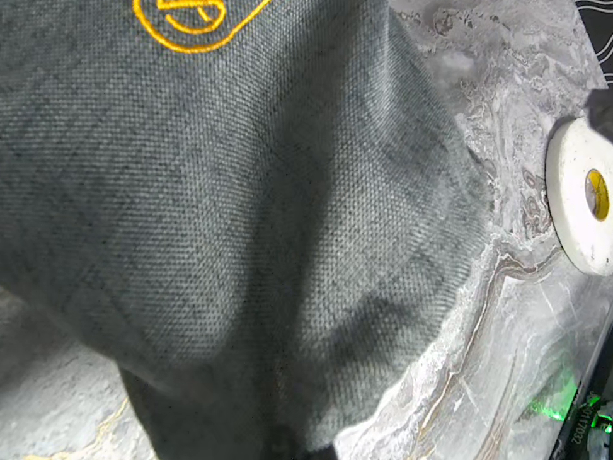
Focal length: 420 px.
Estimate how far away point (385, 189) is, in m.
0.133
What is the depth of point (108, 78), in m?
0.119
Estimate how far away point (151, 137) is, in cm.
11.9
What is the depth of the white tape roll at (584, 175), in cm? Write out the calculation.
Physical size ≈ 12.1 cm
Edge pixels: (576, 119), (600, 274)
Apparent size = √((600 - 576)² + (274 - 119)²) = 157 px
Depth = focal length × physical size / apparent size = 420 × 12.1 / 157 = 32.4 cm
